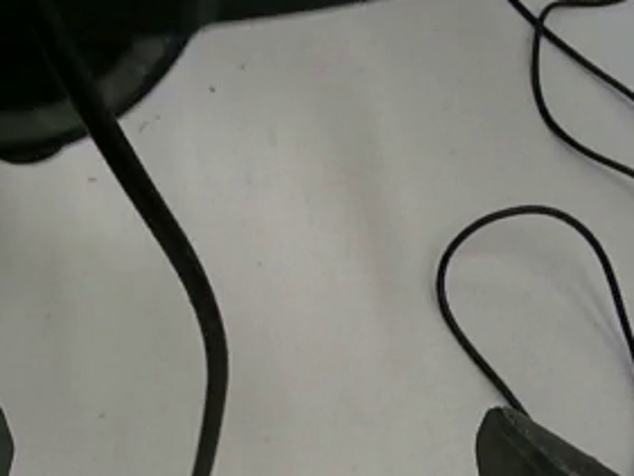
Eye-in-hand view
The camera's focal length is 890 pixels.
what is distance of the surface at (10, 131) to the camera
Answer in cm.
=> 10.6 cm.
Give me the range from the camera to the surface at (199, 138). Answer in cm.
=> 36.7 cm.
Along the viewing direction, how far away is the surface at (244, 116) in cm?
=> 38.0 cm.
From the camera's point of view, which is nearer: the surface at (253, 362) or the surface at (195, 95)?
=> The surface at (253, 362).
